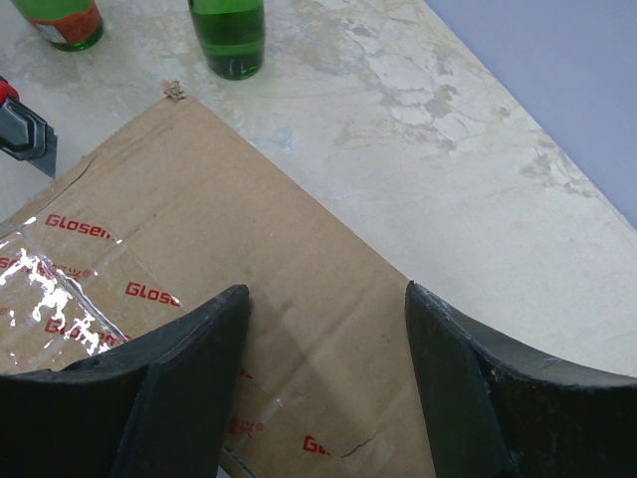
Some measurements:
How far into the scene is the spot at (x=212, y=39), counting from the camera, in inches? About 14.1 in from the camera.
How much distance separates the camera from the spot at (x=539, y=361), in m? Maybe 0.079 m.
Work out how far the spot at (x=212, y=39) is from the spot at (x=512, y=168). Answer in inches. Roughly 12.5 in in a straight line.
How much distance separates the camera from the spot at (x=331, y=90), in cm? Close to 41.3 cm.
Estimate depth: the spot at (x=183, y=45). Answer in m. About 0.418 m from the camera.
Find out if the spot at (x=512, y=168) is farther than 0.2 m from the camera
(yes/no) Yes.
